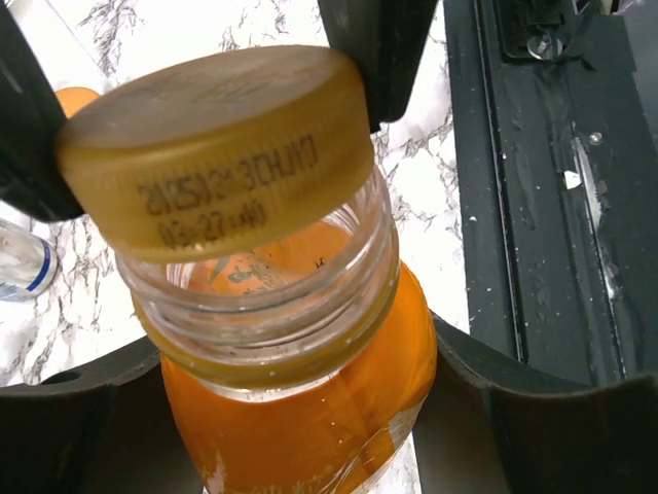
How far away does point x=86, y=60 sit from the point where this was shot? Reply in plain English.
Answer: Point x=86, y=60 is at a depth of 37.9cm.
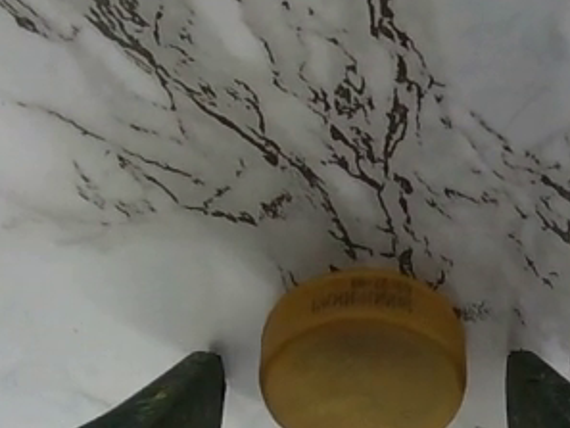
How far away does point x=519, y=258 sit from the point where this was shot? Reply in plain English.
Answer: Point x=519, y=258 is at a depth of 13.4cm.
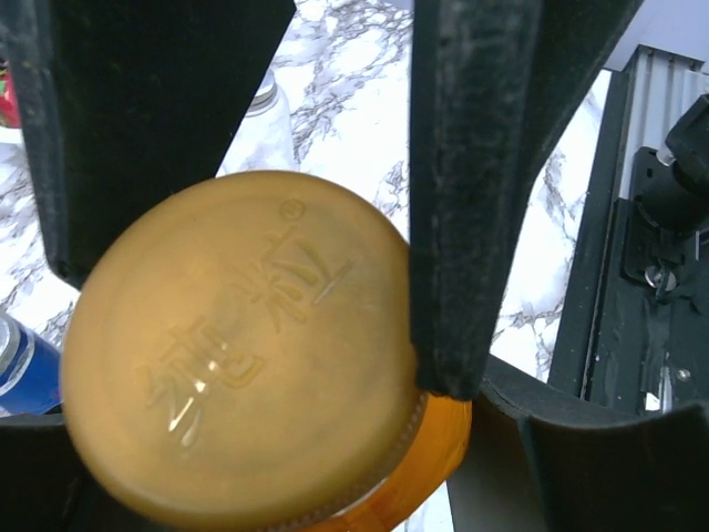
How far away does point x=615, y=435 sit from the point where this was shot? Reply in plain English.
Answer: Point x=615, y=435 is at a depth of 4.3cm.
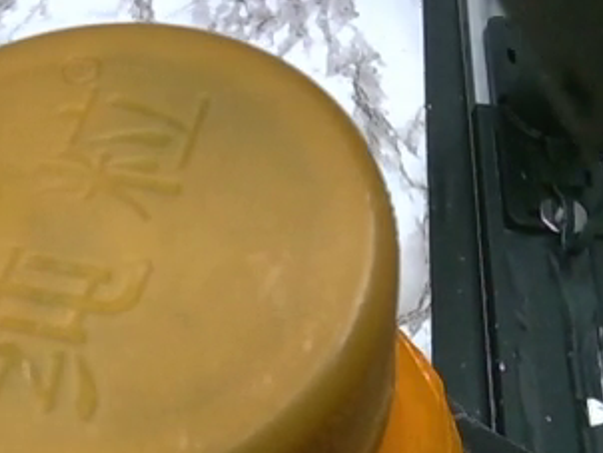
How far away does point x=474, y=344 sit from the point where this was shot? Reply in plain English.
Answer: Point x=474, y=344 is at a depth of 44.8cm.
